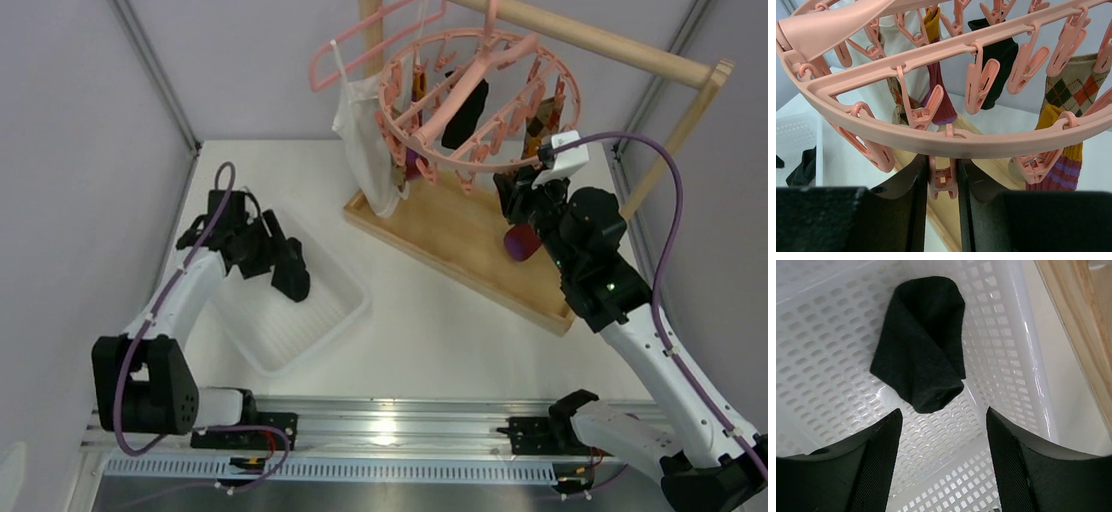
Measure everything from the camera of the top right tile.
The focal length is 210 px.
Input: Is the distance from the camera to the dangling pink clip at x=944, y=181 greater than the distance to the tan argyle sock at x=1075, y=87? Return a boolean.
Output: False
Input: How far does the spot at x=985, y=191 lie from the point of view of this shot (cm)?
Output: Approximately 7.6 cm.
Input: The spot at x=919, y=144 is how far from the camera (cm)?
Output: Roughly 10.3 cm from the viewpoint.
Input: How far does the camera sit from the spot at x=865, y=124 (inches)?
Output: Depth: 4.2 in.
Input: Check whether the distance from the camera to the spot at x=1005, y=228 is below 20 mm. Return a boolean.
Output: False
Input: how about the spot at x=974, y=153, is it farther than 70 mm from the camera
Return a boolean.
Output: True
